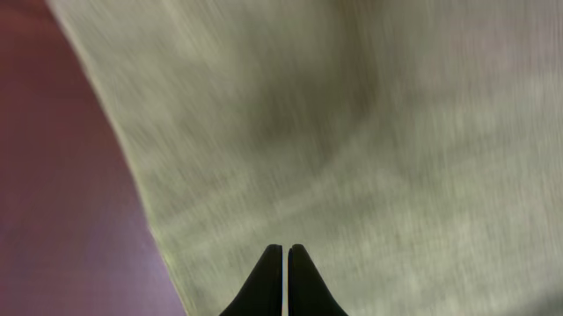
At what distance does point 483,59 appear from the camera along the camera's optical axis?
0.166 metres

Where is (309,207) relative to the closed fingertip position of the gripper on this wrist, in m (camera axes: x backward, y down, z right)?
(-0.070, -0.005, 0.015)

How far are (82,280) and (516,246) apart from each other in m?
0.259

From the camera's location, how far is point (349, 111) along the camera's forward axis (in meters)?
0.162

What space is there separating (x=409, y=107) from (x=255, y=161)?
3.70 inches

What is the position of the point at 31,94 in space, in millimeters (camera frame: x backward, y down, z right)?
(-151, -34, -135)

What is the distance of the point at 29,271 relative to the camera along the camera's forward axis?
0.157 metres

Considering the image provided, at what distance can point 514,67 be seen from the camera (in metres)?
0.167

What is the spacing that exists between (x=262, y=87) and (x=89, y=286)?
5.87 inches

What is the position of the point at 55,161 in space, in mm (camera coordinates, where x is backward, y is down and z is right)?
(-154, 2, -124)

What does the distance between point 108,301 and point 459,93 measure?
0.774 ft

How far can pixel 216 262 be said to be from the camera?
164 mm

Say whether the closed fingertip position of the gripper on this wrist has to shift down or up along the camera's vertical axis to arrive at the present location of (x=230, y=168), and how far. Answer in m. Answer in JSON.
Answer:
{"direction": "up", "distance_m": 0.028}

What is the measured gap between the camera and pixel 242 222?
16.3 centimetres

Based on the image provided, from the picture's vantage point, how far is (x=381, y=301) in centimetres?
17.2

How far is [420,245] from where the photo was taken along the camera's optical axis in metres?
0.171

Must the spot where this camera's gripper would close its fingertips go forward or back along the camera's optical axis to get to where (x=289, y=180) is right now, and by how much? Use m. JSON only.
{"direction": "forward", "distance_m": 0.068}

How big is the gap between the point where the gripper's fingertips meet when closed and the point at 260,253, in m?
0.074

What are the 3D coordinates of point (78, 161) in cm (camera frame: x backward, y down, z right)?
(-15.5, 0.1, -11.2)

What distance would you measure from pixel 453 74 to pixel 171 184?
17.4cm

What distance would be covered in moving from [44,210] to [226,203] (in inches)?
3.92

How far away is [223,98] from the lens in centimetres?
15.8
